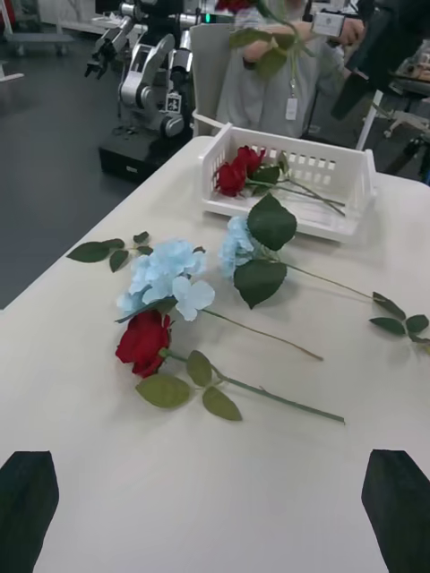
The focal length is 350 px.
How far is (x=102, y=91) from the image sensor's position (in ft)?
12.399

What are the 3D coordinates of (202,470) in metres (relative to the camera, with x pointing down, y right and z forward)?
(0.208, -0.012, 0.394)

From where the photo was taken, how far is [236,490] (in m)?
0.381

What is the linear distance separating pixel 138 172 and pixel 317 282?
1.919m

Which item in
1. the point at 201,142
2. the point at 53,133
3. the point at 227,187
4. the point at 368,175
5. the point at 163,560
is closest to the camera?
the point at 163,560

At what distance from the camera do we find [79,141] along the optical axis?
2.809m

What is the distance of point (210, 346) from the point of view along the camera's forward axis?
520mm

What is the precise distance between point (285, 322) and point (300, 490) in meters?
0.248

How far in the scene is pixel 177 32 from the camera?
200.5cm

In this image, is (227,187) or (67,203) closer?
(227,187)

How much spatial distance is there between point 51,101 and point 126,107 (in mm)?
1838

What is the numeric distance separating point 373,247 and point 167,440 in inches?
22.83

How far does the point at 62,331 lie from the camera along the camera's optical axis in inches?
20.45

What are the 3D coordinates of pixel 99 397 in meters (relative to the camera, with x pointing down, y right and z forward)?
(0.143, -0.145, 0.448)

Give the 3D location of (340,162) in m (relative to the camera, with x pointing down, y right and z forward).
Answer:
(-0.309, 0.316, 0.866)

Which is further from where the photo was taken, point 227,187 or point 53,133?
point 53,133

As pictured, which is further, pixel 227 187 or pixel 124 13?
pixel 124 13

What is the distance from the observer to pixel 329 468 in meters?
0.406

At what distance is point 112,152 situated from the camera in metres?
2.279

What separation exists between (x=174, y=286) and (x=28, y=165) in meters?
2.504

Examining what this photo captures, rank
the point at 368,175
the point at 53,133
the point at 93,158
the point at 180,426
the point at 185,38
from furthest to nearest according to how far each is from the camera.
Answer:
the point at 53,133, the point at 93,158, the point at 185,38, the point at 368,175, the point at 180,426

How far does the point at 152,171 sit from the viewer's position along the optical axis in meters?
2.222

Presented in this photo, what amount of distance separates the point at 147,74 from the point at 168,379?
2094 millimetres
